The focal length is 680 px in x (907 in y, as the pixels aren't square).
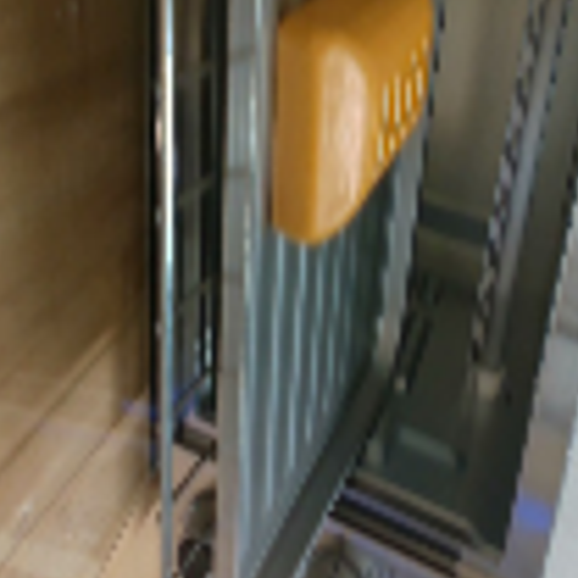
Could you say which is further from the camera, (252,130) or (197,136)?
(197,136)

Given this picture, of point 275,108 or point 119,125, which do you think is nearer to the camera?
point 275,108

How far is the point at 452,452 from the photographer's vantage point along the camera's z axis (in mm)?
377

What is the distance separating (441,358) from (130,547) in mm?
208

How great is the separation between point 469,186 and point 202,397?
222 mm

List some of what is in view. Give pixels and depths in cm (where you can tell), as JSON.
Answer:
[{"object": "flat orange-tan bread block", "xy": [352, 91], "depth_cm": 21.4}, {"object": "dark wire-rack oven pan", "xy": [291, 347]}]

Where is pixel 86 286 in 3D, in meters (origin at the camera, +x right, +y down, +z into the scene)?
(-0.093, -0.001, 0.321)

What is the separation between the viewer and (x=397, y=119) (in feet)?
0.816

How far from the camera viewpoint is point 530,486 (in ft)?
1.012

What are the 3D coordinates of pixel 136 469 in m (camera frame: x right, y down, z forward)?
(-0.086, 0.077, 0.394)

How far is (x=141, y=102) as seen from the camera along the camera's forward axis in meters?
0.338

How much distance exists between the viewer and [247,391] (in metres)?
0.243

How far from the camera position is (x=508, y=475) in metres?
0.365

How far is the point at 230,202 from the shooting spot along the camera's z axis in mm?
211

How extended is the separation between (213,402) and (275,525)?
108 mm

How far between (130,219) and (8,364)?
0.087 meters

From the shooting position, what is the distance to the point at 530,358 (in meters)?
0.415
